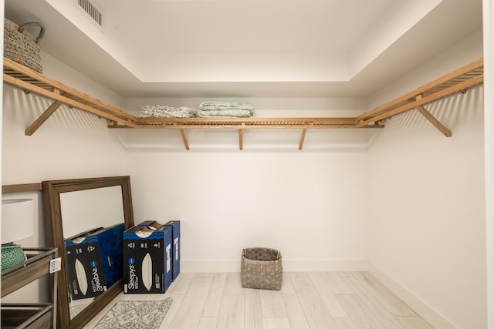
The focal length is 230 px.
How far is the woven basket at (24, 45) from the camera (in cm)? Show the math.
Edges: (35, 22), (36, 71)
True size ≈ 25.8 cm
Size in the image = √((36 - 35)² + (71 - 22)²) = 49 px
Depth = focal length · true size / size in the image = 230 · 25.8 / 49 = 121.1 cm
